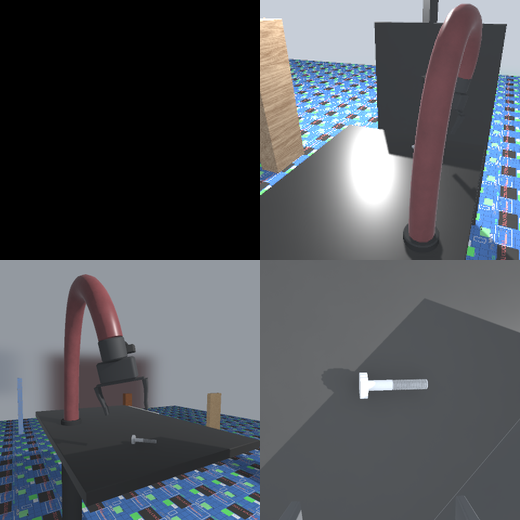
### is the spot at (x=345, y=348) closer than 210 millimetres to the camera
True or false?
False

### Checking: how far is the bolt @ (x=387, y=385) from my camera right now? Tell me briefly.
About 271 millimetres from the camera.

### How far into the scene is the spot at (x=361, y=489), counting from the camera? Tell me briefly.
I'd say 288 millimetres.

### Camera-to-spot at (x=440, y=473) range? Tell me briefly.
Looks like 306 millimetres.

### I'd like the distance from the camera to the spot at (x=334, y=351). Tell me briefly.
The camera is 279 millimetres from the spot at (x=334, y=351).

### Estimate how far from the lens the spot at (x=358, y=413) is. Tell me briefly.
I'd estimate 286 millimetres.

